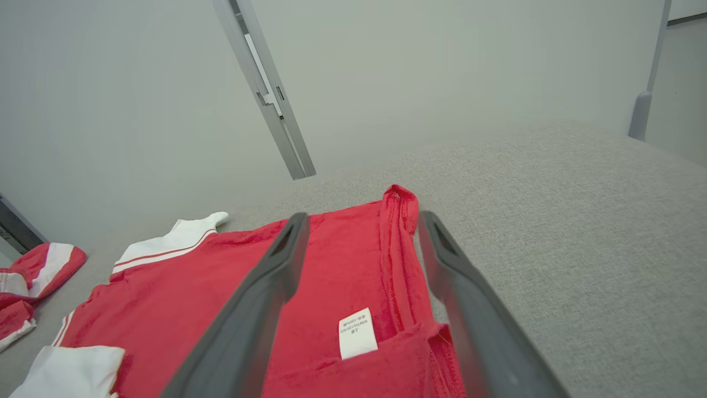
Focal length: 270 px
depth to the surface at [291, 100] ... 72.3 centimetres
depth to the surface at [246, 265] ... 30.6 centimetres
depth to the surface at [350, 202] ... 36.7 centimetres
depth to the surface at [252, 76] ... 69.2 centimetres
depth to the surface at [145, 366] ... 23.5 centimetres
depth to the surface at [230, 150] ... 79.0 centimetres
